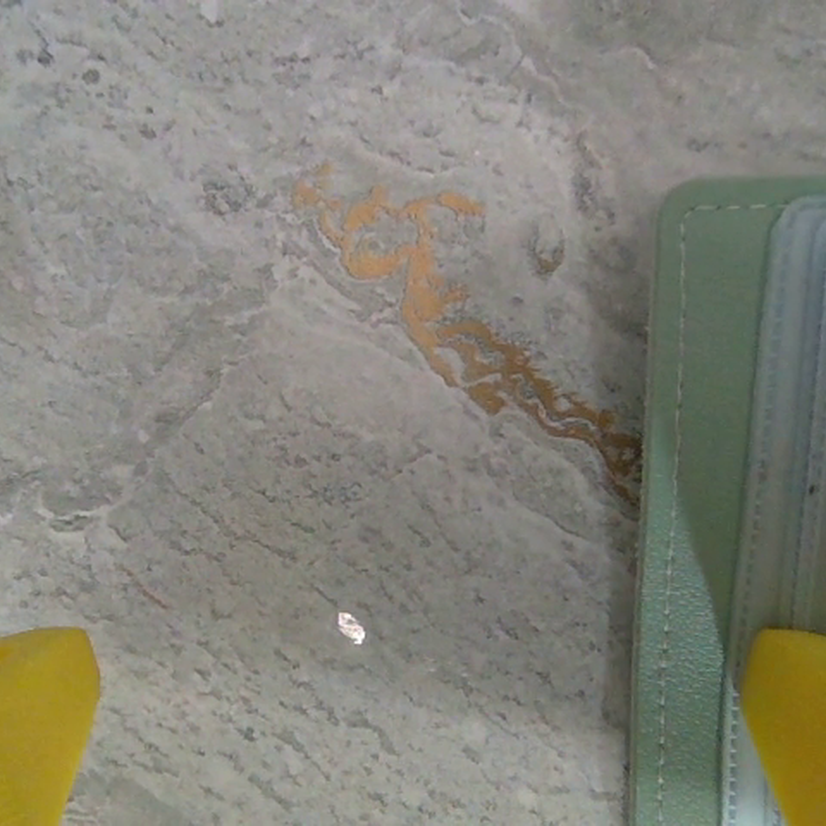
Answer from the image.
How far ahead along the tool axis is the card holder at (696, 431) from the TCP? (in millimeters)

about 11 millimeters

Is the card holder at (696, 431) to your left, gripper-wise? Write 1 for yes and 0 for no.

0

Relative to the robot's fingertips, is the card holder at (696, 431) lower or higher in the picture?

higher

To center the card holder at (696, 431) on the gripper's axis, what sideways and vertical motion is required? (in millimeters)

36 millimeters to the right and 32 millimeters up

